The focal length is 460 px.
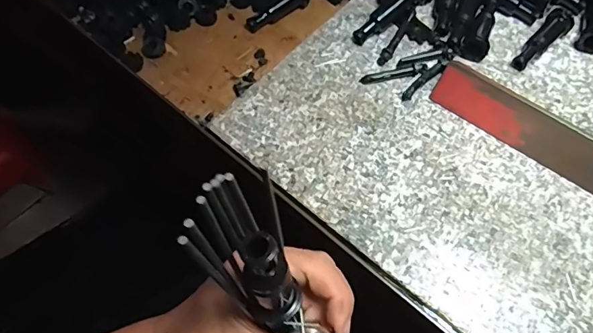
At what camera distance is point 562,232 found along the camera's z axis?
32.4cm

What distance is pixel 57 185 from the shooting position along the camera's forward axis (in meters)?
1.29

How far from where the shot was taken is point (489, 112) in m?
0.37

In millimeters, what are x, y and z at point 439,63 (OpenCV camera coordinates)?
(127, -90, 398)

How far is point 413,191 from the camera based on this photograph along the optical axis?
0.35m

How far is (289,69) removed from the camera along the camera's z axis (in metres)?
0.42

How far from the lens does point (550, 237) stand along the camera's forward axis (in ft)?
1.06

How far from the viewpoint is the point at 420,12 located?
0.44 meters

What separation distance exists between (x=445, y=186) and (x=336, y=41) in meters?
0.17

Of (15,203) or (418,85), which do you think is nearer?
(418,85)

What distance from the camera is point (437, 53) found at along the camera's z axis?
0.40 meters

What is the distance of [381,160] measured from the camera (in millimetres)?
366

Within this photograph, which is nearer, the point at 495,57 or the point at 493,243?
the point at 493,243

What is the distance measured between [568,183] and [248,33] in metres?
0.33

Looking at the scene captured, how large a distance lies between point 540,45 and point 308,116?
21.4cm

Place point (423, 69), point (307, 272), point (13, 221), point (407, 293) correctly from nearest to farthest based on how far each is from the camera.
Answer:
point (307, 272) → point (407, 293) → point (423, 69) → point (13, 221)

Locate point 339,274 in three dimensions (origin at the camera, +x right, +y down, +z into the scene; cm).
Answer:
(2.2, 5.4, 22.6)

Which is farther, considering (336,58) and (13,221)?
(13,221)

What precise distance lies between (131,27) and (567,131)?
0.41 metres

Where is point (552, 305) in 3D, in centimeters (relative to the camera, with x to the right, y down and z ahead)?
(18.0, 9.7, 30.1)

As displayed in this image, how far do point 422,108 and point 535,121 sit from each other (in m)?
0.09

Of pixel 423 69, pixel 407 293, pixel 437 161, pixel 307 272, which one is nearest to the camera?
pixel 307 272

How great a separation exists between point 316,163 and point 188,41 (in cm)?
20.3
